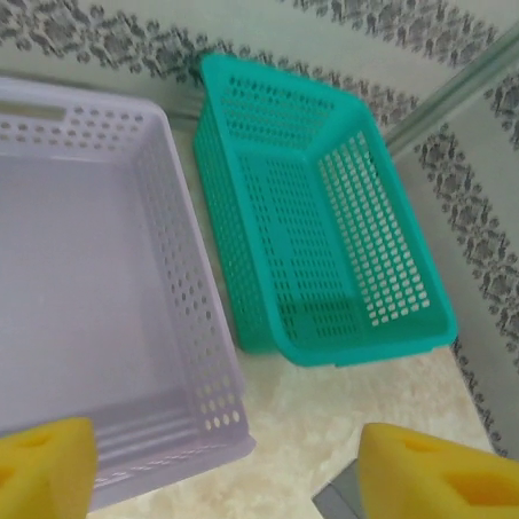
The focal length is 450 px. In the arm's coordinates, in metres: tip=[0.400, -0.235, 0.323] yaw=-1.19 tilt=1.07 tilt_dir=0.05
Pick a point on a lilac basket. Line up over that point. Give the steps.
Lilac basket: pixel (191, 345)
Where the gripper would land: (9, 505)
Gap right in the picture ≈ 0.122 m
Gap up in the picture ≈ 0.136 m
Picture right, in the arm's axes = (cos(yaw), sin(yaw)) = (cos(-1.19), sin(-1.19)) = (0.372, -0.928)
Picture up, in the arm's axes = (-sin(yaw), cos(yaw)) = (0.928, 0.372)
Move = gap right · picture right + gap up · picture up = 0.122 · (0.372, -0.928) + 0.136 · (0.928, 0.372) = (0.172, -0.063) m
Goal = tip + move = (0.400, -0.235) + (0.172, -0.063) = (0.572, -0.298) m
Distance to move = √(0.172² + (-0.063)²) = 0.183 m
Lined up before the move (within 0.02 m)? 0.183 ≥ 0.02, so no
